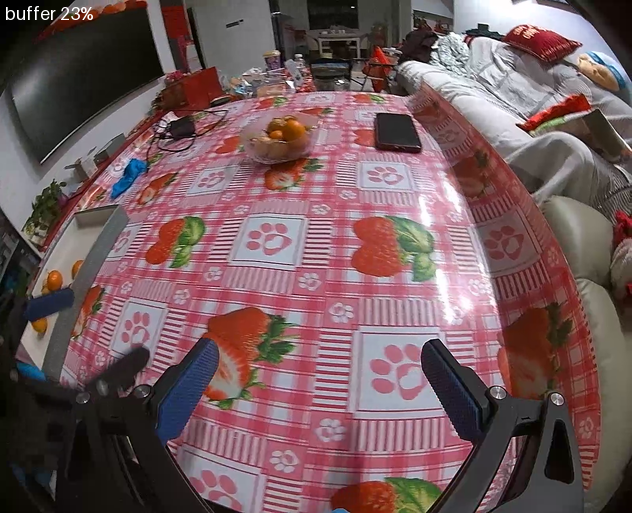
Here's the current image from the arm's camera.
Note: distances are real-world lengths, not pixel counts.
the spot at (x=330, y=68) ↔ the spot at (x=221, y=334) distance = 1.063 m
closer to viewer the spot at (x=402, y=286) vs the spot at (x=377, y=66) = the spot at (x=402, y=286)
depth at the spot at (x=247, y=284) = 0.214 m
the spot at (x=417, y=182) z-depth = 0.283 m
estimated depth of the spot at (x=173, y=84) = 1.576 m
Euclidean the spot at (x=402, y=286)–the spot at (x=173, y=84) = 2.776 m
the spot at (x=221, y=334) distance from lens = 0.188 m
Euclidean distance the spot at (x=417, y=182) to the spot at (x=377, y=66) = 2.298 m
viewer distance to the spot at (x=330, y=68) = 0.757 m
